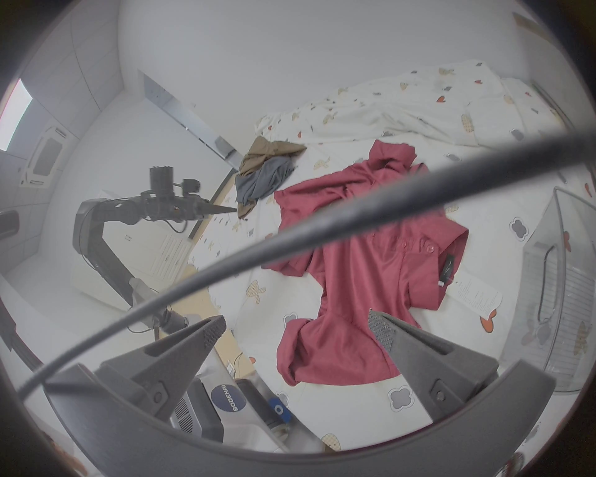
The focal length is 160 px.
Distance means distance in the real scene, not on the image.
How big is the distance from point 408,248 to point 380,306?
11.4cm

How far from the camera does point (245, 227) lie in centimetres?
74.7

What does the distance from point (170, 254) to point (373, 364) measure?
298.1 centimetres

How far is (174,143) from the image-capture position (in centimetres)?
230.4

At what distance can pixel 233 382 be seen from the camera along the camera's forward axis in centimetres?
29.3

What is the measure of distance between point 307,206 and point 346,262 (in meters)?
0.220

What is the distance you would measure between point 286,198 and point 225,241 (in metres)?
0.446

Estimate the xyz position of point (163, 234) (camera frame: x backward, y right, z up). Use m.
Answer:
(-2.106, -2.140, 0.061)

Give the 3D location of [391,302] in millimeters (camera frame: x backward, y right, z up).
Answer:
(-238, 158, -107)

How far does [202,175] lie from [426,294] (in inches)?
142.63

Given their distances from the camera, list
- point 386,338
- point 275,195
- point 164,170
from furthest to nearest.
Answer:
point 275,195
point 164,170
point 386,338

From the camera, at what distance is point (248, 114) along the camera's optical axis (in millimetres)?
1377

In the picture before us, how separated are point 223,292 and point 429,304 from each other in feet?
2.189

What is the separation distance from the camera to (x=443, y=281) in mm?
209

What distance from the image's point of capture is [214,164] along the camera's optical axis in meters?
2.945

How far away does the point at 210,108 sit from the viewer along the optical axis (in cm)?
147.0

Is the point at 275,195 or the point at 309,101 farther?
the point at 309,101

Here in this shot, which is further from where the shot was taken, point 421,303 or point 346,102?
point 346,102

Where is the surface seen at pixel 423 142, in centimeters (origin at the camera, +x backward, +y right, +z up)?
(-35.2, 36.9, 28.1)

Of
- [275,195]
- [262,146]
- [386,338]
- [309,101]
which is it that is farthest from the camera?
[309,101]

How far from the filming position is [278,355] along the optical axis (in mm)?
277

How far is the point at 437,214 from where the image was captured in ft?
0.780
